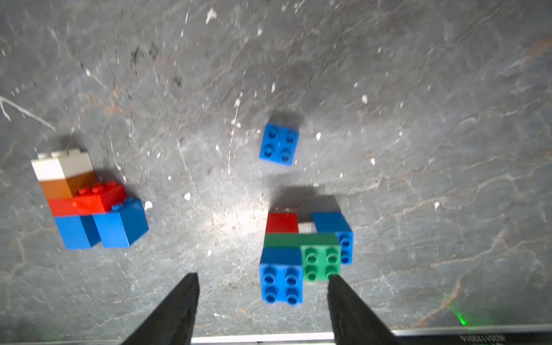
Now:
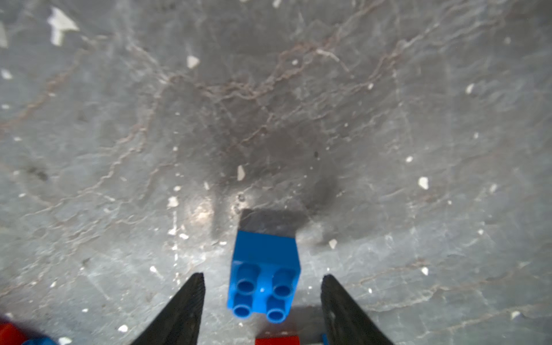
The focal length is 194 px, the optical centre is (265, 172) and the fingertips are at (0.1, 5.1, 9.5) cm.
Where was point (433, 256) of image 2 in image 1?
[376, 149]
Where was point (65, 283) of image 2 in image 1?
[165, 155]
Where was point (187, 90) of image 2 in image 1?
[255, 44]
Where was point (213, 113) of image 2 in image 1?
[264, 56]
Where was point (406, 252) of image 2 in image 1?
[360, 146]
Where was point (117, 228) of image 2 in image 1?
[205, 117]
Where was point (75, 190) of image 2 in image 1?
[191, 92]
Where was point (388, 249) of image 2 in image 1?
[350, 142]
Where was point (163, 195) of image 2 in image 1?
[233, 98]
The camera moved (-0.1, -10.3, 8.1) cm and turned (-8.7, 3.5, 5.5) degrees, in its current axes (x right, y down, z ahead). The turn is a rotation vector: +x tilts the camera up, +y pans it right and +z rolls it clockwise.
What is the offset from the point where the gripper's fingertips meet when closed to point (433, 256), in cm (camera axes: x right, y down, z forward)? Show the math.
In image 1: (376, 149)
Lens distortion: small
Corrected for the turn = (376, 149) rotated by (8.7, -3.5, -5.5) degrees = (360, 109)
Parallax in y = 109 − 256 = -147 px
Pixels from centre = 109 − 172 = -63 px
Depth = (focal length × move down − pixels from centre × move ahead) ÷ parallax = (194 × (-10.3) − (-63) × 8.1) ÷ (-147) = (-1998.2 − (-510.3)) ÷ (-147) = -1487.9 ÷ (-147) = 10.1 cm
Right of the camera ≈ 8.8 cm
Down from the camera ≈ 4.1 cm
From the fingertips = (right, down, depth) − fingertips = (8.8, 4.1, 10.1) − (0.1, 5.1, 9.5) = (8.7, -1.0, 0.6) cm
Would closing now pinch that exact spot? no
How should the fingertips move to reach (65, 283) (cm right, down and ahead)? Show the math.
In image 1: (165, 155)
Lens distortion: small
Corrected for the turn = (165, 155) rotated by (8.7, -3.5, -5.5) degrees = (144, 135)
Parallax in y = 135 − 283 = -148 px
Pixels from centre = 135 − 172 = -37 px
Depth = (focal length × move down − pixels from centre × move ahead) ÷ parallax = (194 × (-10.3) − (-37) × 8.1) ÷ (-148) = (-1998.2 − (-299.7)) ÷ (-148) = -1698.5 ÷ (-148) = 11.5 cm
Right of the camera ≈ -11.9 cm
Down from the camera ≈ 6.2 cm
From the fingertips = (right, down, depth) − fingertips = (-11.9, 6.2, 11.5) − (0.1, 5.1, 9.5) = (-12.0, 1.1, 2.0) cm
Would closing now pinch that exact spot? no
